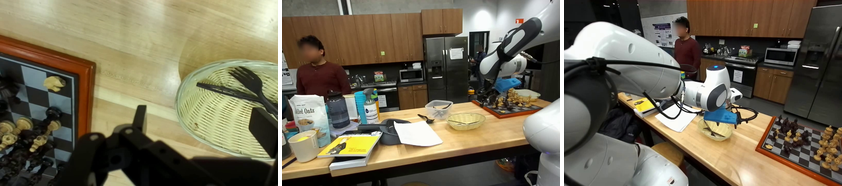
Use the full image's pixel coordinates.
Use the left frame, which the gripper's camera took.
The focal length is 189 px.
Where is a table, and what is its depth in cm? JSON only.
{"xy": [123, 64], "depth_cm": 30.0}
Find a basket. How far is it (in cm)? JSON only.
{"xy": [216, 126], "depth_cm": 31.9}
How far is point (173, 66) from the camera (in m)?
0.292
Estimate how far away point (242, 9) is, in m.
0.237
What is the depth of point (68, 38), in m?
0.285
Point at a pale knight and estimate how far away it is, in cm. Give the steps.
Pixel: (54, 83)
Endpoints: (45, 79), (64, 86)
Apparent size = √((64 - 45)² + (86 - 79)²) = 20 px
Physical size ≈ 3.2 cm
Depth = focal length × physical size / apparent size = 189 × 3.2 / 20 = 30.2 cm
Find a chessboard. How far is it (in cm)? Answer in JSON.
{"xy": [85, 103], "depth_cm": 33.5}
